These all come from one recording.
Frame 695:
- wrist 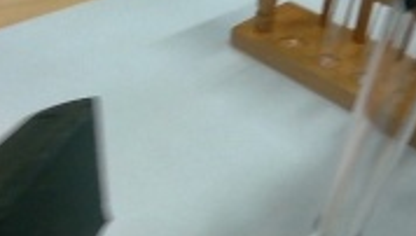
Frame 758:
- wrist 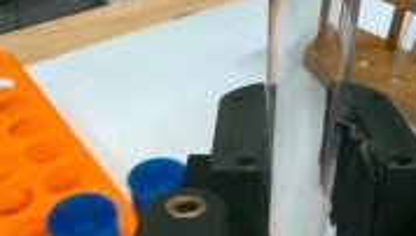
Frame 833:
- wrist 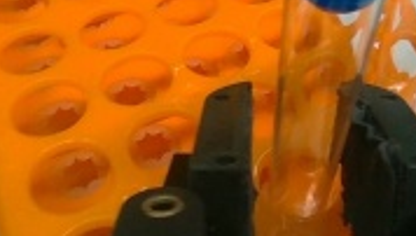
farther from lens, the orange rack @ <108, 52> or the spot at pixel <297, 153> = orange rack @ <108, 52>
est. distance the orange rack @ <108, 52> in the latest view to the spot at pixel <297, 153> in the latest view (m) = 0.076
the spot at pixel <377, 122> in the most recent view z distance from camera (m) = 0.081
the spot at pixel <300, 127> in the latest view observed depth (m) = 0.079
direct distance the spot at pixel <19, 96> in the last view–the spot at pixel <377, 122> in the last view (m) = 0.091
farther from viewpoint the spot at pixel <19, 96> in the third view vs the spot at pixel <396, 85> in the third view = spot at pixel <19, 96> in the third view
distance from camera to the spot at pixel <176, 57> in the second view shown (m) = 0.411
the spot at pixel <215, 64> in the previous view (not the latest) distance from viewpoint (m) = 0.406
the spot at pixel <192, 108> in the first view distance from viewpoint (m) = 0.321
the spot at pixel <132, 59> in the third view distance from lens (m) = 0.141
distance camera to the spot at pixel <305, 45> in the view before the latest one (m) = 0.068
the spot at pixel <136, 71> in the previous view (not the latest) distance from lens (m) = 0.394
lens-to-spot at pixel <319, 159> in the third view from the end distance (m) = 0.287
